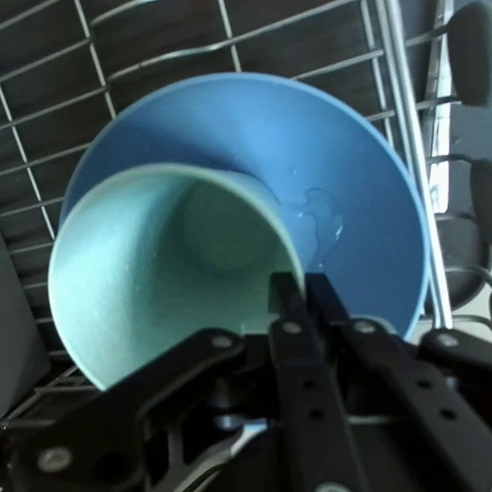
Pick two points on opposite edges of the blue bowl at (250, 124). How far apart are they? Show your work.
Actual size ≈ 14.3 cm
Edges: (106, 127), (425, 233)
Apparent size = √((425 - 106)² + (233 - 127)²) = 336 px
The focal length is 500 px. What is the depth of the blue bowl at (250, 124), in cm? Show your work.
Distance from the camera = focal length × actual size / apparent size = 500 × 14.3 / 336 = 21.3 cm
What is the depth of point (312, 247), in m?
0.282
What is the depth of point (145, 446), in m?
0.093
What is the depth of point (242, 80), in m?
0.203
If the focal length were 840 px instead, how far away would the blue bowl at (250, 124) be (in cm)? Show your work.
Distance from the camera = focal length × actual size / apparent size = 840 × 14.3 / 336 = 35.8 cm
